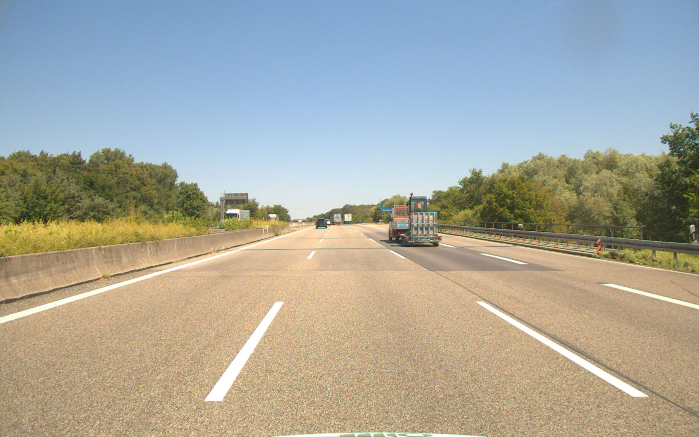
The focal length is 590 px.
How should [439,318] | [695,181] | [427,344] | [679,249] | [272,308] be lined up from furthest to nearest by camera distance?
[695,181], [679,249], [272,308], [439,318], [427,344]

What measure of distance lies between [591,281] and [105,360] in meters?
12.0

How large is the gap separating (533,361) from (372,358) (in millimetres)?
1768

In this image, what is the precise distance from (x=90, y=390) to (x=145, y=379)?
1.80ft

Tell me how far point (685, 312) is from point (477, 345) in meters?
4.78

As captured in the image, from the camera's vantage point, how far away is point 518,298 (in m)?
11.5

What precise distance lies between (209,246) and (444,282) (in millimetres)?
15680

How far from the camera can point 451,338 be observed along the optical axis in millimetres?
7711

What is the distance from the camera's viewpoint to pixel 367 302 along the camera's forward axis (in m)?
10.9

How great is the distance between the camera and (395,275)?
1608 cm

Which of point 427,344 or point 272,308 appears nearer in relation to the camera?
point 427,344

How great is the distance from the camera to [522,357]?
6628mm

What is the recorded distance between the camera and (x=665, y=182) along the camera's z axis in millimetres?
28640

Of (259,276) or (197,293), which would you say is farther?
(259,276)

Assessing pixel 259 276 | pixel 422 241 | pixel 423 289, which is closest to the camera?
pixel 423 289

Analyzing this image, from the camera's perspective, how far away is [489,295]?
1198 cm

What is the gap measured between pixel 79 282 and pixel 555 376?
11254mm

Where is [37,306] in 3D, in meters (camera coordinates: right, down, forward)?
(-5.64, 1.54, 10.44)

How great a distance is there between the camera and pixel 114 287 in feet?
43.6

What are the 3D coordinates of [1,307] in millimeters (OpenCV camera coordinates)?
(-6111, 1529, 10162)

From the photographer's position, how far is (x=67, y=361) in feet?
21.1

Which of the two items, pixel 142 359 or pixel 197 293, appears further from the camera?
pixel 197 293

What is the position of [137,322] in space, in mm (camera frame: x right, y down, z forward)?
(-3255, 1538, 8799)
